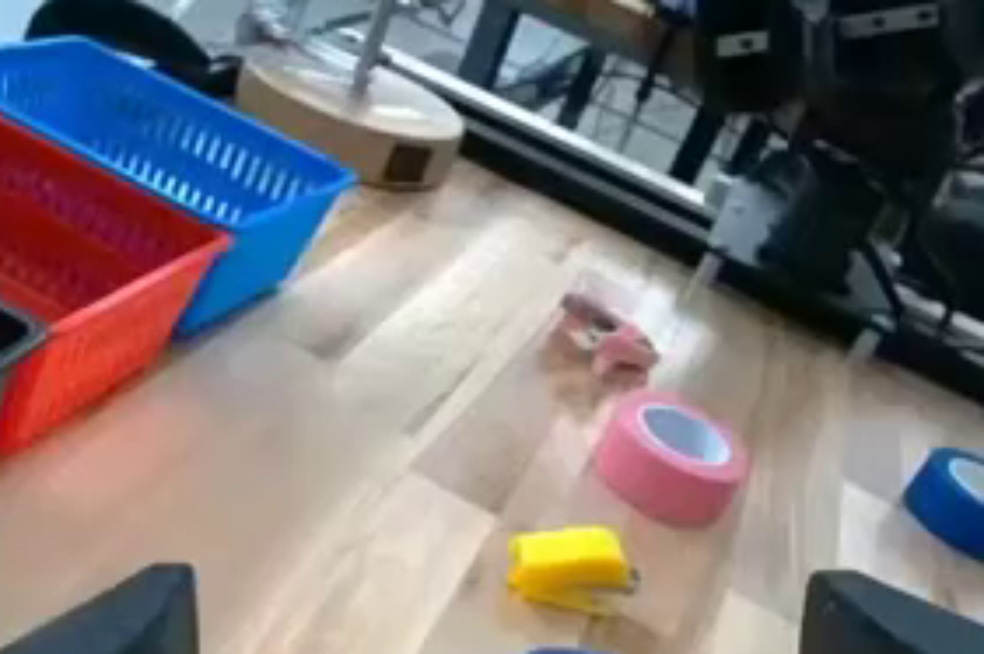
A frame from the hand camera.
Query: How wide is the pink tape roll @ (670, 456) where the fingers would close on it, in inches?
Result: 2.3in
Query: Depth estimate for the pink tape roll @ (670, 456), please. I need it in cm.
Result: 45.7cm
